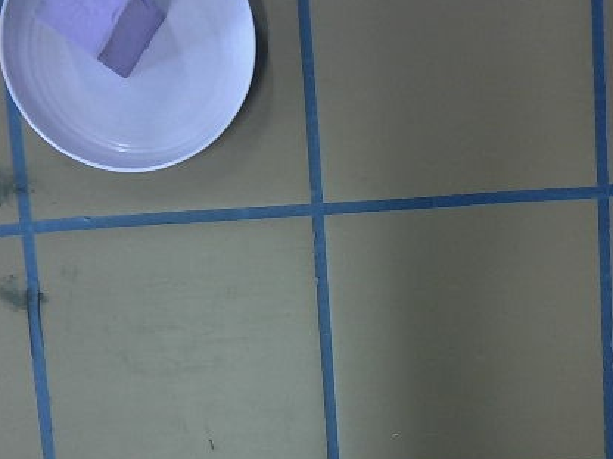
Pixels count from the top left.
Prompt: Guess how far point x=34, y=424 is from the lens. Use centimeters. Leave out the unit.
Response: 59.5

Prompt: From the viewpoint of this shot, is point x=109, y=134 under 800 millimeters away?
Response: yes

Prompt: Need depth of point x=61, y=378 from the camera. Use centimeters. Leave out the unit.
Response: 59.2

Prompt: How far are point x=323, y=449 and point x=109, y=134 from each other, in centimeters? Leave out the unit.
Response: 31.6

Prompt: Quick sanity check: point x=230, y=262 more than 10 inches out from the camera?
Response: yes

